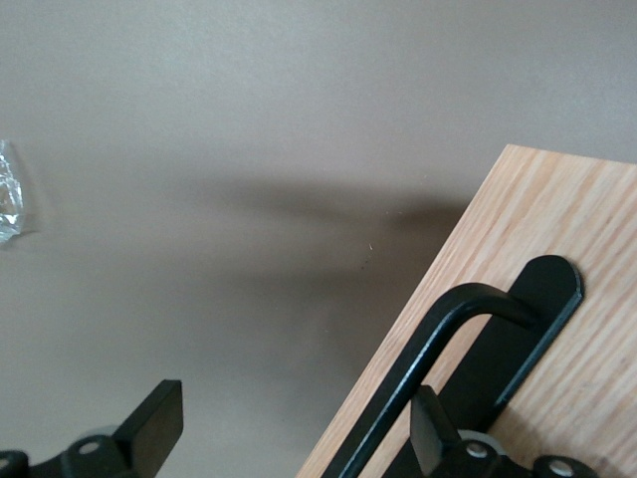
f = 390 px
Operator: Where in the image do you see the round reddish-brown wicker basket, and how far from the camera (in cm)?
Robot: Not visible
Operator: How far away from the viewer does the handle bar at (417, 369) sit in cm? Roughly is fine.
Robot: 13
Operator: What's the camera depth reading for the point at (414, 393) in cm? Roughly is fine.
Robot: 14
